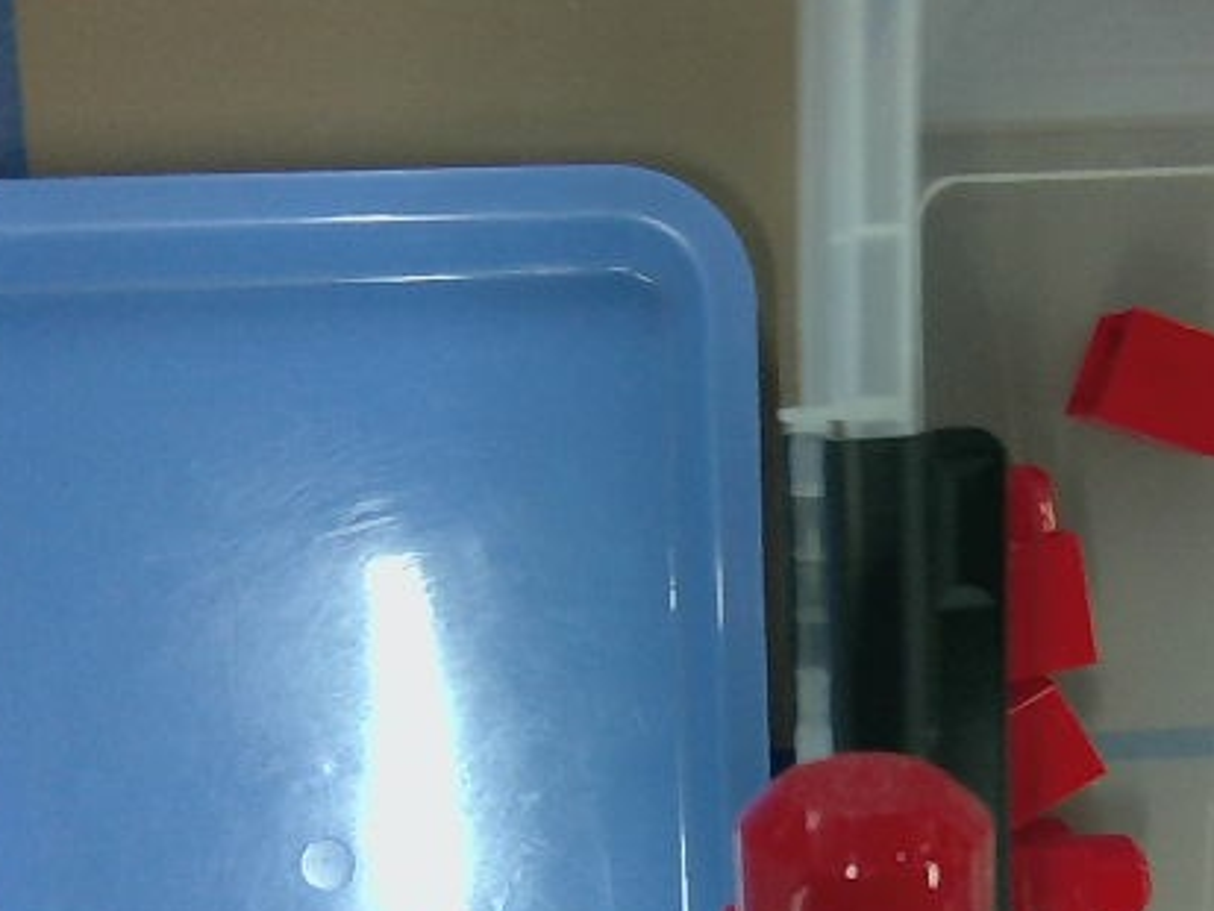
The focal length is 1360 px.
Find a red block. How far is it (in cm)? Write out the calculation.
Location: (1162, 380)
Edge pixels: (1172, 446), (1207, 334)
Size in the image = √((1207 - 1172)² + (446 - 334)²) = 117 px
Real size ≈ 3.1 cm
Depth = focal length × real size / size in the image = 1360 × 3.1 / 117 = 36.0 cm
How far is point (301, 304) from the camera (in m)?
0.385
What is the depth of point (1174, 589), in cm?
41.3
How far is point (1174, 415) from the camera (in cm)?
37.0
